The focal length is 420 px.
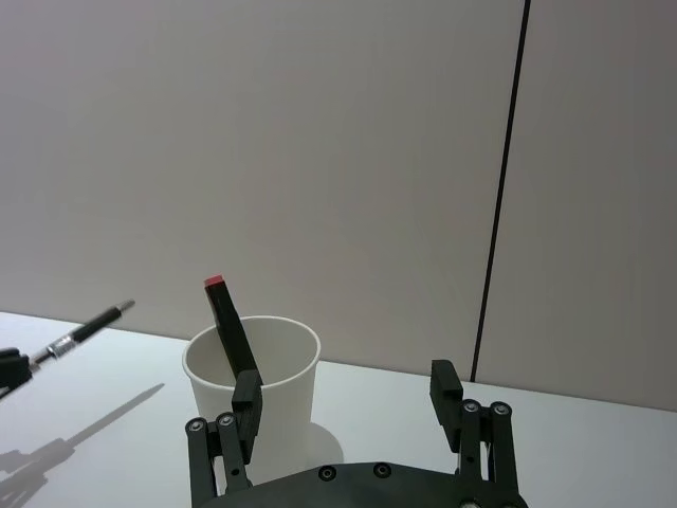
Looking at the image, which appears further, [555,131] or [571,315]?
[571,315]

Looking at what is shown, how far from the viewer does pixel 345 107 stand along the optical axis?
35.7 centimetres

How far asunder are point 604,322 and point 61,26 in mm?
573

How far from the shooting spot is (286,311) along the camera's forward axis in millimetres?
447

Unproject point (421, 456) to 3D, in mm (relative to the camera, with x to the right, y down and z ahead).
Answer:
(69, 163, 333)

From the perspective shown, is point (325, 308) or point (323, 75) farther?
point (325, 308)

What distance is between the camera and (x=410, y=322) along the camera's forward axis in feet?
1.367

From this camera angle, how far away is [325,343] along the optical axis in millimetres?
449

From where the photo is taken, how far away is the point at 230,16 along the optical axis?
1.156 feet

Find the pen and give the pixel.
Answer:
[80, 337]

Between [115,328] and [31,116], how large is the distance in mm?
252

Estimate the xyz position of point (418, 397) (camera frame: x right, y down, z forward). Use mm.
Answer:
(79, 136, 395)

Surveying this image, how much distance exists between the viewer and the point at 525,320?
38.8 cm

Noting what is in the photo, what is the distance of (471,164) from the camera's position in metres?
0.350

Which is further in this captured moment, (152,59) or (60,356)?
(152,59)

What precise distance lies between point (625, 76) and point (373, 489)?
34.2 cm

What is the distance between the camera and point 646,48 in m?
0.293

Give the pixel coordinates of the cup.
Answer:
(280, 370)

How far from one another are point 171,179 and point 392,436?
323 mm
